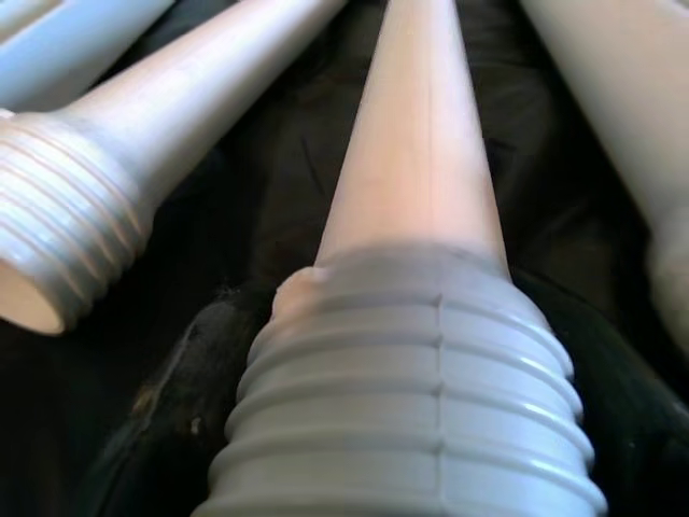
Prompt: Which of these two is further from the camera: point (185, 120), point (353, 259)?
Response: Point (185, 120).

Prompt: Which is further into the scene, point (156, 86) or point (617, 335)?
Response: Point (156, 86).

Prompt: Could you estimate how far point (137, 154) is from the camera?
Response: 3.8 inches.

Prompt: How much farther from the camera is point (370, 178) than point (508, 423)?
Response: 1.3 inches.

Prompt: What's the as-the-crow-flies distance from point (508, 423) to point (617, 335)?
Response: 1.0 inches.

